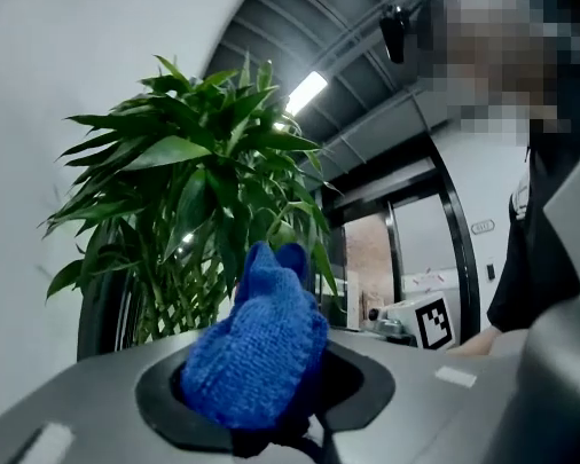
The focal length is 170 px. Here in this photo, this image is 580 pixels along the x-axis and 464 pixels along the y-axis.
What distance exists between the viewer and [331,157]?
2297 mm

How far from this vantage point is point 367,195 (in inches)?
102.01

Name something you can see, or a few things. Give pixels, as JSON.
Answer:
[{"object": "plant", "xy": [200, 210]}, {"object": "cloth", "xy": [256, 346]}]

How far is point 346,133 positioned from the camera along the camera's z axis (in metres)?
1.943

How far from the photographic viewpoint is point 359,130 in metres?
1.869

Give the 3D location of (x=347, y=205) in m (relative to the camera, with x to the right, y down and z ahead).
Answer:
(0.957, -0.435, 2.844)

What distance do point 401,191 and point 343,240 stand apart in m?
1.249

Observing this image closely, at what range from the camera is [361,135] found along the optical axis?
76.41 inches

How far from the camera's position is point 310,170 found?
256.2cm

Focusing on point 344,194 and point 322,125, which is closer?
point 322,125

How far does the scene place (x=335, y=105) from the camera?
1895mm

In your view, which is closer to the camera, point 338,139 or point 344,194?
point 338,139

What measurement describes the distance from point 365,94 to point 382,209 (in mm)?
1625

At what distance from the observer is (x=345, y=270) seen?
282.1 cm

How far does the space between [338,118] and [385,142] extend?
0.664 m

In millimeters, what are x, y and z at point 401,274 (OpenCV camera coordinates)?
(1463, 526, 2078)

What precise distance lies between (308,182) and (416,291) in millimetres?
2186
